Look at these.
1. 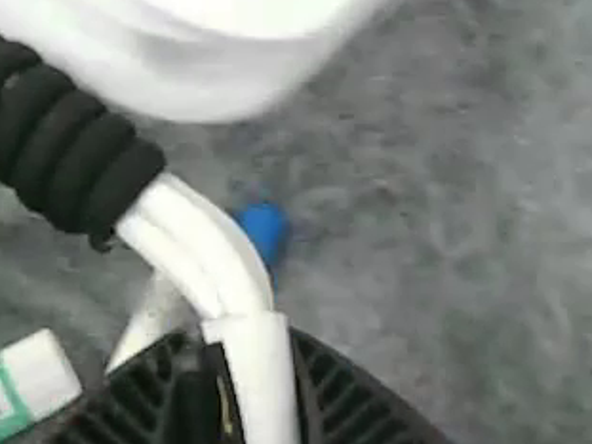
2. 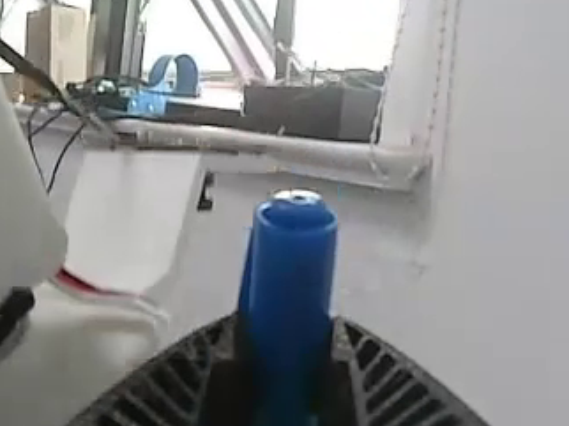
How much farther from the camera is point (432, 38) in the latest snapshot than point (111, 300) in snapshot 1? 42.0cm.
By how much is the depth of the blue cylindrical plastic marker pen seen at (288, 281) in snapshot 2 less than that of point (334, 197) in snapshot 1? 12.2cm.
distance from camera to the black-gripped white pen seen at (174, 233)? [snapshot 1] 12.8cm.
